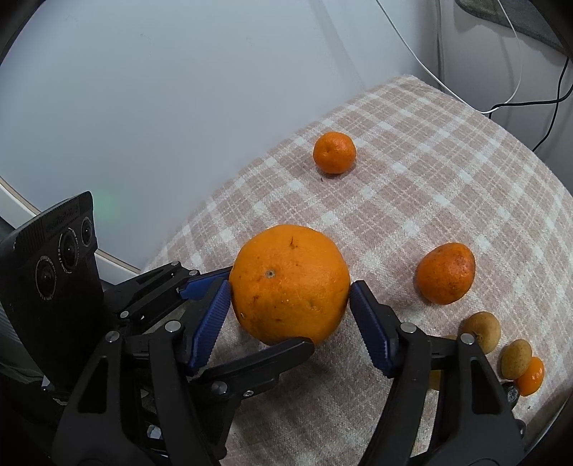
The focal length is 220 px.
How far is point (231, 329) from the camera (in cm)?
15.3
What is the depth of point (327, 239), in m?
0.12
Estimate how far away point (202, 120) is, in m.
0.18
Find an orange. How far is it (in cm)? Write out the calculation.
Location: (335, 151)
Edge pixels: (313, 148), (355, 157)
Size in pixels = sqrt((355 - 313)**2 + (157 - 148)**2) = 43 px
Real size ~ 3.7 cm
Distance = focal length * real size / size in pixels = 220 * 3.7 / 43 = 18.9 cm
